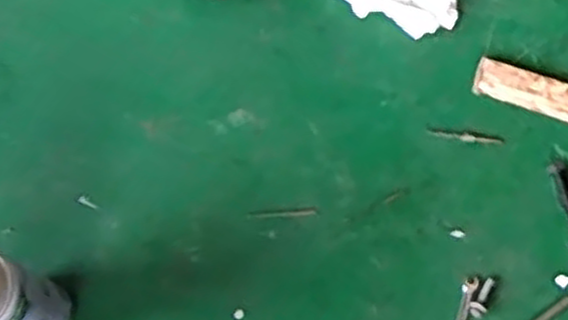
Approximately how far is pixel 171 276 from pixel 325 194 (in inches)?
6.30

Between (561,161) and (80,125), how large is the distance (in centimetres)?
46.1

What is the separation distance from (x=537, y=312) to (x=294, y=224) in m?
0.234

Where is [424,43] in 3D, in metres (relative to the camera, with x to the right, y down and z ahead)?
(0.140, -0.116, 0.788)

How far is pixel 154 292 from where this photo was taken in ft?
2.379

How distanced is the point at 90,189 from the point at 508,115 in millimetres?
407

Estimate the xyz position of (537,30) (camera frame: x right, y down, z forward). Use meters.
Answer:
(0.259, -0.132, 0.801)

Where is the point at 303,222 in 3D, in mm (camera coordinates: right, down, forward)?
(19, 58, 745)

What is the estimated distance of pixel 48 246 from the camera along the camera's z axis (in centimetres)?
74.3

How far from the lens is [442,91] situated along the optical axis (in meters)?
0.780

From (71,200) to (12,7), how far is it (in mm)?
214

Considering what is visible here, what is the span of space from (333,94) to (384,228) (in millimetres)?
139

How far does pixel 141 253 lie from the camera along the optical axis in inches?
28.92

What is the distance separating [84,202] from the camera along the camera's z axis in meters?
0.756

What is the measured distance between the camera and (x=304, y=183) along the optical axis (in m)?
0.756

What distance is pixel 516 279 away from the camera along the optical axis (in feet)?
2.381

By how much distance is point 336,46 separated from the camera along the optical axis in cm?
79.2

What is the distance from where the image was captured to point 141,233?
2.430 ft
